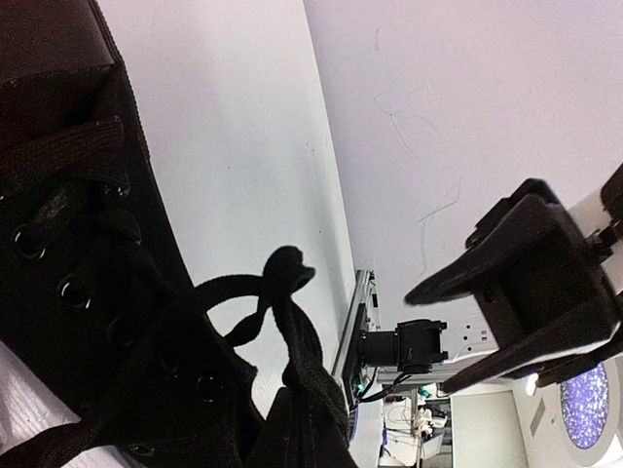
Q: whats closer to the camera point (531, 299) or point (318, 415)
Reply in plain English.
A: Of point (531, 299) and point (318, 415), the one in front from the camera's view is point (318, 415).
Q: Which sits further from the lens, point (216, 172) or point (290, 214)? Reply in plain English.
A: In terms of distance to the camera, between point (290, 214) and point (216, 172) the larger belongs to point (290, 214).
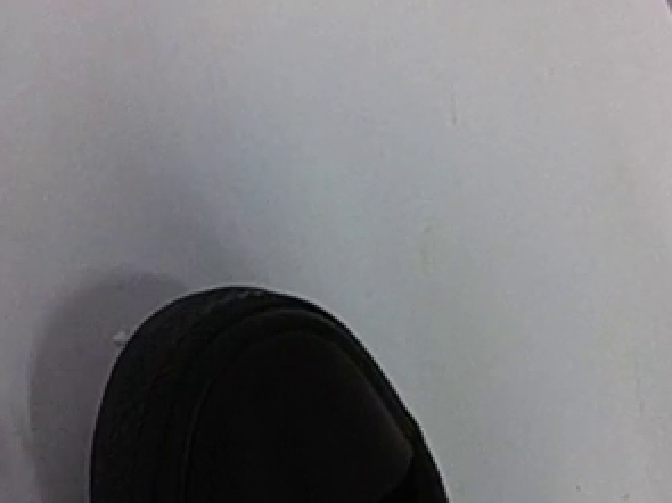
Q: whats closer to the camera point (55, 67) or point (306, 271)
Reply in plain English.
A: Of point (55, 67) and point (306, 271), the one in front from the camera's view is point (55, 67).
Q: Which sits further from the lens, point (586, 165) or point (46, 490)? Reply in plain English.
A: In terms of distance to the camera, between point (46, 490) and point (586, 165) the larger belongs to point (586, 165).
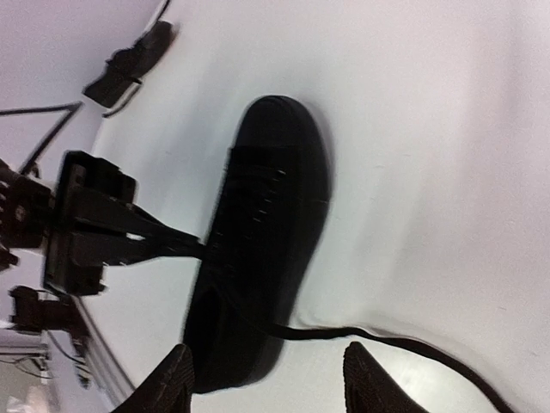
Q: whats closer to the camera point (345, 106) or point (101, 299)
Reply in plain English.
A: Of point (345, 106) and point (101, 299), the one in front from the camera's view is point (345, 106).
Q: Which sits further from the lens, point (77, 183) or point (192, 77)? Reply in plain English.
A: In terms of distance to the camera, between point (192, 77) and point (77, 183) the larger belongs to point (192, 77).
